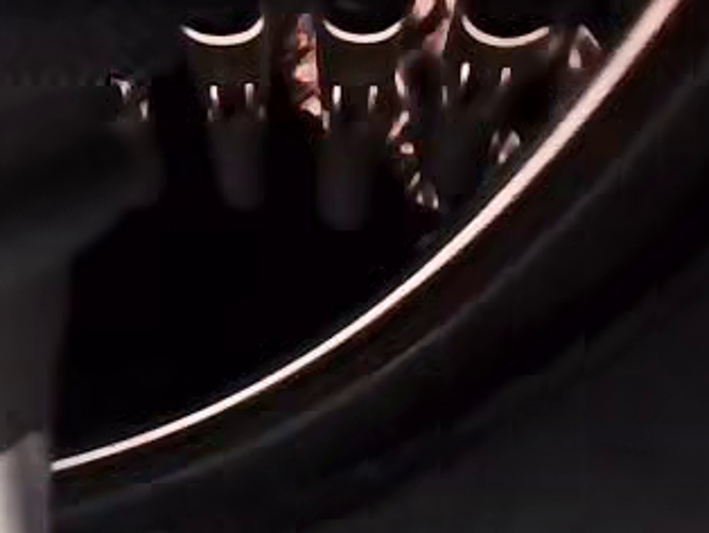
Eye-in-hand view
What's the depth to pixel (109, 114) (metres)? Digits only. 0.063
Say the depth of pixel (705, 32). [metres] Digits only. 0.130
From this vantage point, how far off is pixel (1, 145) (metres)? Digits only. 0.056
How far is pixel (698, 50) from pixel (1, 145) (metres)? Digits only. 0.113
does the camera sit more than 0.05 m from pixel (640, 62) Yes
Let me know whether pixel (698, 50) is farther from the camera than 0.1 m. Yes
Tell me the distance between pixel (109, 114) and pixel (705, 32). [metres] Digits only. 0.104
